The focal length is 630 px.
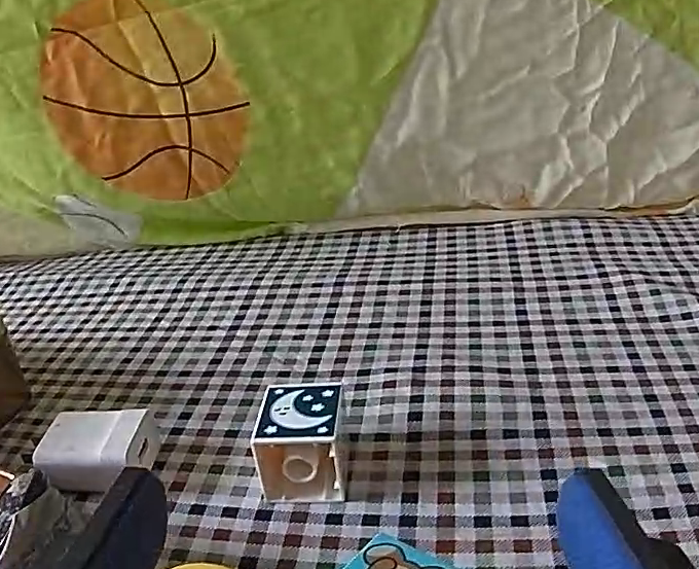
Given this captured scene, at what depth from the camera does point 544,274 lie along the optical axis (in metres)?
0.379

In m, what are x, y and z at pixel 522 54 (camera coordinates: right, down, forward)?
(0.117, -0.157, 0.398)

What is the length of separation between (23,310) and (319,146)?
246 mm

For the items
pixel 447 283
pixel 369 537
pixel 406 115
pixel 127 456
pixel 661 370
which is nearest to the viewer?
pixel 369 537

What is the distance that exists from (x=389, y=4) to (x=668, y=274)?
0.248m

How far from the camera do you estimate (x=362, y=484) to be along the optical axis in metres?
0.237

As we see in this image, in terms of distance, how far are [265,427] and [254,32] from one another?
279 millimetres

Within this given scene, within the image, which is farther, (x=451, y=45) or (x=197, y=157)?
(x=197, y=157)

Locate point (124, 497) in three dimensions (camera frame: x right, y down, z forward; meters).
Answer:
(-0.037, 0.034, 0.095)

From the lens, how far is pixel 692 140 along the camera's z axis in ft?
1.356

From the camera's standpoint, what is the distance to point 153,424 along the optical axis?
0.864ft

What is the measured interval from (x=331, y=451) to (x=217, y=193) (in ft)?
0.886

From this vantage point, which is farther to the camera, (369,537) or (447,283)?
(447,283)

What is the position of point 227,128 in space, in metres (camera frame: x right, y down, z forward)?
(-0.084, -0.108, 0.421)

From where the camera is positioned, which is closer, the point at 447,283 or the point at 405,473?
the point at 405,473

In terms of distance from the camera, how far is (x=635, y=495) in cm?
21.0

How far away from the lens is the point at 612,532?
0.087m

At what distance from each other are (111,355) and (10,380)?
67 mm

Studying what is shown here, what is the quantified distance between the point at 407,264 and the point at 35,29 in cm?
31.6

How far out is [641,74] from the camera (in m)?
0.398

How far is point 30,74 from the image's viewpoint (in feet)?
1.317

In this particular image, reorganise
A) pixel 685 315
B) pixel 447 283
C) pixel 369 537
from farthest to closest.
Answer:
pixel 447 283
pixel 685 315
pixel 369 537

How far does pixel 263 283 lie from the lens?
41.3 cm
